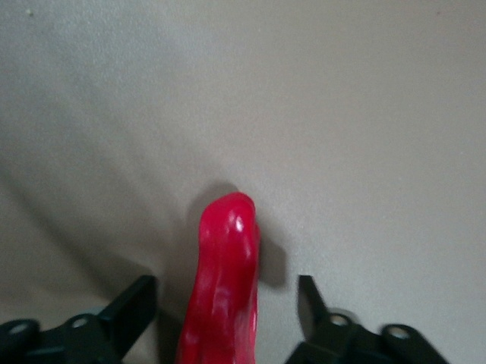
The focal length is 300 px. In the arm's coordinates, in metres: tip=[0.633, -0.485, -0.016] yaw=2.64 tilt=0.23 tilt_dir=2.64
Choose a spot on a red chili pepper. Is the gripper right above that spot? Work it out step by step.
Red chili pepper: pixel (223, 280)
Spot straight below the gripper: (226, 296)
Gap right in the picture ≈ -0.008 m
Gap up in the picture ≈ 0.024 m
Picture right, in the arm's axes = (cos(yaw), sin(yaw)) = (cos(2.64), sin(2.64)) = (-0.877, 0.481)
Picture up, in the arm's axes = (-sin(yaw), cos(yaw)) = (-0.481, -0.877)
Move = gap right · picture right + gap up · picture up = -0.008 · (-0.877, 0.481) + 0.024 · (-0.481, -0.877) = (-0.005, -0.025) m
Goal = tip + move = (0.633, -0.485) + (-0.005, -0.025) = (0.628, -0.510) m
Distance to move = √((-0.005)² + (-0.025)²) = 0.025 m
Lined up (within 0.02 m)? 0.025 ≥ 0.02, so no
